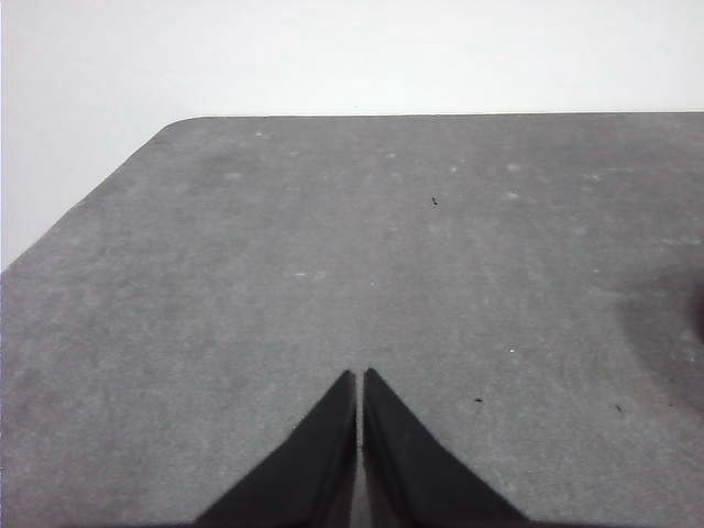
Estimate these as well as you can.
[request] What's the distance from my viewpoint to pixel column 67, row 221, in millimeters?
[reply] 448 mm
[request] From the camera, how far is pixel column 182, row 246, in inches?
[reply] 16.0 in
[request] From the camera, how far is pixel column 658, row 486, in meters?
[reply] 0.226 m
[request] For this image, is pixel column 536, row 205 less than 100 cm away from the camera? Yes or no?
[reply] Yes
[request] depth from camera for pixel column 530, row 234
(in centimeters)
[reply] 41.7 cm
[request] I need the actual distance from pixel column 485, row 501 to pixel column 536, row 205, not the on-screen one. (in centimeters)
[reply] 42.6 cm
